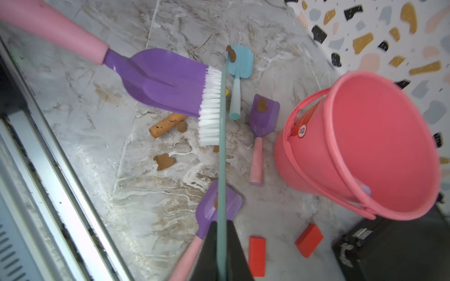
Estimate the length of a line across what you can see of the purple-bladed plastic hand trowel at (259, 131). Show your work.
Real size: about 18.2 cm
Endpoints: (249, 175), (267, 98)
Apparent size = sqrt((267 - 249)^2 + (175 - 98)^2) = 79 px
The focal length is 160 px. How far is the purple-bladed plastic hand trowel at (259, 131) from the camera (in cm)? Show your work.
Distance = focal length * real size / apparent size = 160 * 18.2 / 79 = 36.9 cm
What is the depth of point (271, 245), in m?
0.327
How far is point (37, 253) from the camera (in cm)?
24.0
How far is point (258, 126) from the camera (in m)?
0.380
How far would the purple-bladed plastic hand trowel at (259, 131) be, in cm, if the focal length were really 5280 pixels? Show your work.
Distance = focal length * real size / apparent size = 5280 * 18.2 / 79 = 1216.4 cm
